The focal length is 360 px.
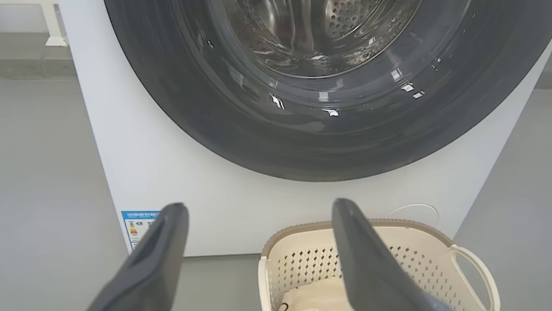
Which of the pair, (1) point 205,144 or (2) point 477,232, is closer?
(1) point 205,144

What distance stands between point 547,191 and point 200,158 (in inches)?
32.24

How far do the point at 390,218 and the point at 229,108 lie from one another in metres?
0.34

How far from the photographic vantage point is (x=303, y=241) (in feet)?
1.76

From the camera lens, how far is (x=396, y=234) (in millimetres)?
558

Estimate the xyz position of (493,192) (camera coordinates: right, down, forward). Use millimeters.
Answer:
(491, 84, 837)

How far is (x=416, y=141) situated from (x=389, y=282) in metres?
0.40

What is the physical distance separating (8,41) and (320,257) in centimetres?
120.1

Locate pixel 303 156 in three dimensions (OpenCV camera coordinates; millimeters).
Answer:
(35, 2, 457)

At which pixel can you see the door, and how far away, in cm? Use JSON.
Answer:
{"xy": [152, 58], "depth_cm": 36.5}

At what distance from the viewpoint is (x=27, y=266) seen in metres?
0.59

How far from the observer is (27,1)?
100.6cm

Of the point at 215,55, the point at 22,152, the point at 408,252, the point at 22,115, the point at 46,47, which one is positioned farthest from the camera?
the point at 46,47

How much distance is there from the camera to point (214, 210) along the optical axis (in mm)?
543

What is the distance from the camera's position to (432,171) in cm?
55.1

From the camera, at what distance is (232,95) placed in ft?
1.35

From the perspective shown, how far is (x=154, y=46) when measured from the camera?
0.36 m

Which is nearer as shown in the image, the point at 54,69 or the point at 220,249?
the point at 220,249
